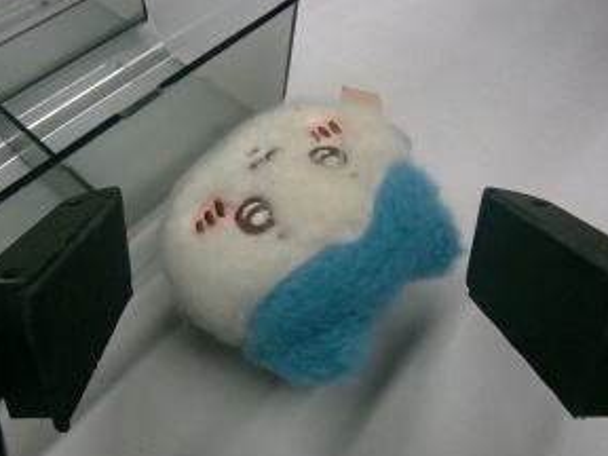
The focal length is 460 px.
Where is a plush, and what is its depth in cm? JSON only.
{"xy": [305, 235], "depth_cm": 8.9}
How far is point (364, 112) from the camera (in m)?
0.106
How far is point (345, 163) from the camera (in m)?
0.096
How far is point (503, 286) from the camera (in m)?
0.085
